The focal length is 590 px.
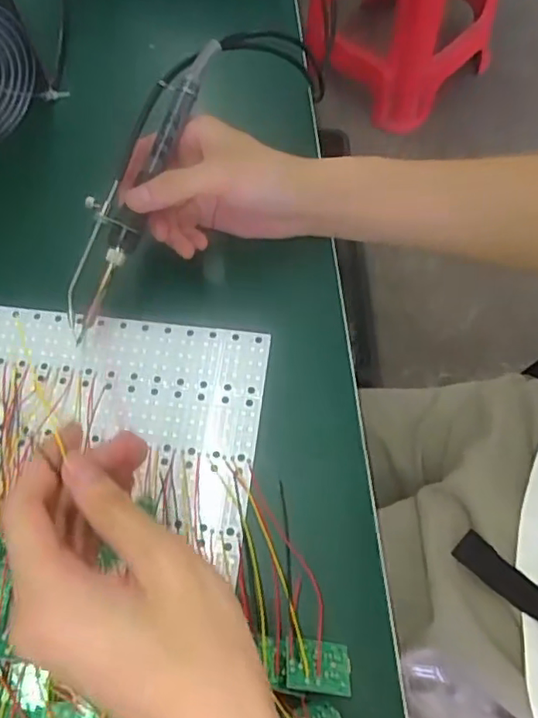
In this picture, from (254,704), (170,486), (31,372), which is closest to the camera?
(254,704)

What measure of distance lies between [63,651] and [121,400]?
204 mm

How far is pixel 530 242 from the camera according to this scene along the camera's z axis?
0.416 meters

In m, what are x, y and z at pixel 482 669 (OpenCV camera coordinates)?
(0.139, 0.204, 0.390)

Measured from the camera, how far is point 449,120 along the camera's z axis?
5.084ft

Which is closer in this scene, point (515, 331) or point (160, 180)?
point (160, 180)

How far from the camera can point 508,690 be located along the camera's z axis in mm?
385

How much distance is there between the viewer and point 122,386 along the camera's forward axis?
393 millimetres

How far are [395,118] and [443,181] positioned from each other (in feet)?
3.922

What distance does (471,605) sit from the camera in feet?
1.349

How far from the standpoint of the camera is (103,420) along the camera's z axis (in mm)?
381

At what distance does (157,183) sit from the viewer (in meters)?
0.369

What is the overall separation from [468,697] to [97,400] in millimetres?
329

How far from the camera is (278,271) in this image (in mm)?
446

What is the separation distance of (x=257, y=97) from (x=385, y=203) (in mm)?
136

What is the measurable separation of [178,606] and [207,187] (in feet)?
0.824

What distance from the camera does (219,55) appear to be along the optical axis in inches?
15.70

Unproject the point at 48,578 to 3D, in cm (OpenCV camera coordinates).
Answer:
(-7.7, 7.6, 20.1)

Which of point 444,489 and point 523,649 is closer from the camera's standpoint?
point 523,649

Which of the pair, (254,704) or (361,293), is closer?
(254,704)

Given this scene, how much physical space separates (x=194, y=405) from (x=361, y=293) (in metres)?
0.875

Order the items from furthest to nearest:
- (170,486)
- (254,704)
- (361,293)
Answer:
(361,293) > (170,486) > (254,704)

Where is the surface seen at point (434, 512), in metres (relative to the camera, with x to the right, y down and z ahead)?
(0.127, 0.119, 0.462)
